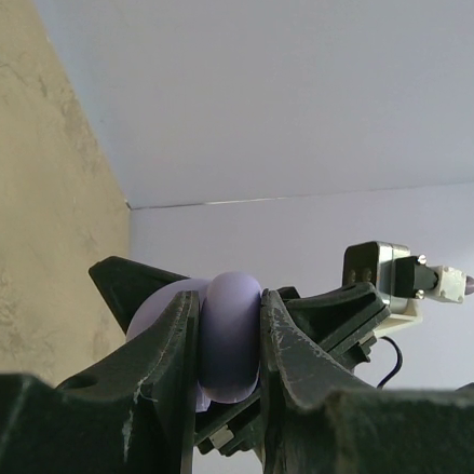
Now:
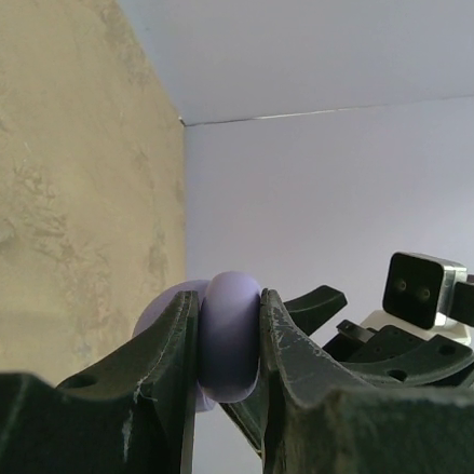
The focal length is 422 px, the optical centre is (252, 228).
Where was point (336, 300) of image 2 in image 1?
moved
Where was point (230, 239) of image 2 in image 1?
hidden
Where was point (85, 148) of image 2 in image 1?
[39, 234]
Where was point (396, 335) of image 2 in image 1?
hidden
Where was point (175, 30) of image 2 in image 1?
[128, 124]
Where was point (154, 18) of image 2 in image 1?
[110, 112]
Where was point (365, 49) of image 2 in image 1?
[301, 146]
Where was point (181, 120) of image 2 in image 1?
[127, 203]
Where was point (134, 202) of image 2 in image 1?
[81, 287]
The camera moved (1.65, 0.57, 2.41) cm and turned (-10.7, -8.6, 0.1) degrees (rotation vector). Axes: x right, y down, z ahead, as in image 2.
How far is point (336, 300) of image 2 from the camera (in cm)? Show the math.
In image 1: it moved, so can't triangulate
Depth ~ 26.3 cm
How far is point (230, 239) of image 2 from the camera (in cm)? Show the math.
In image 1: hidden, so can't triangulate
Depth ~ 78.5 cm
